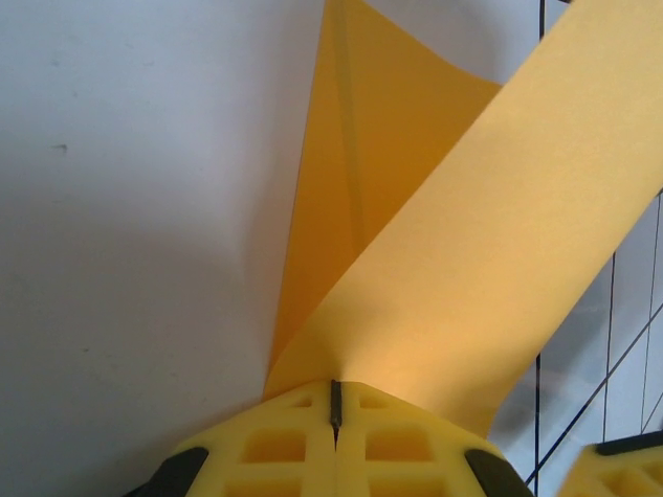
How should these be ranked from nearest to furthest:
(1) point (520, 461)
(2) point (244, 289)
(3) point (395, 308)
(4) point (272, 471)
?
(4) point (272, 471) < (2) point (244, 289) < (3) point (395, 308) < (1) point (520, 461)

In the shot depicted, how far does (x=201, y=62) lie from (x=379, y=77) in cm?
4.4

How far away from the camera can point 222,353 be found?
0.077 meters

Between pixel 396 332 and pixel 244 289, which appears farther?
pixel 396 332

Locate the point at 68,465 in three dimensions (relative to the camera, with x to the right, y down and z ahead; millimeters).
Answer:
(-40, 33, 62)

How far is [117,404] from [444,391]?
0.298ft

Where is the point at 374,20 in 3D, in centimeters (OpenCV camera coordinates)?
(1.0, -5.1, 9.3)

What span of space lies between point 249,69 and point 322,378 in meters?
0.064

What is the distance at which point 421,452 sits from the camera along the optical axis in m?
0.070

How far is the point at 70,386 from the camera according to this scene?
0.061m

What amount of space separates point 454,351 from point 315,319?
0.177ft

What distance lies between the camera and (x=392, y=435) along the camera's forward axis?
0.071 m

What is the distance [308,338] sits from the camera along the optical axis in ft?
0.287

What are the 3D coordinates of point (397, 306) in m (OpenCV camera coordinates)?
(0.016, 0.014, 0.101)

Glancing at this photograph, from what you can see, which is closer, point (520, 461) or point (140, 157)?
point (140, 157)

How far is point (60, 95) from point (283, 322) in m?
0.054

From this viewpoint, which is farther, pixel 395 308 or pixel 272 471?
pixel 395 308

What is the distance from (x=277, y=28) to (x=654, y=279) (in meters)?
0.347

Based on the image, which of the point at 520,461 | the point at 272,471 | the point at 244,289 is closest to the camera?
the point at 272,471

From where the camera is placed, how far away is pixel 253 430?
0.230 ft

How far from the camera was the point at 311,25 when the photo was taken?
0.269 ft

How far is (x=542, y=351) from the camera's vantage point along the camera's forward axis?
178mm

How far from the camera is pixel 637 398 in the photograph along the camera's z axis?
0.314m
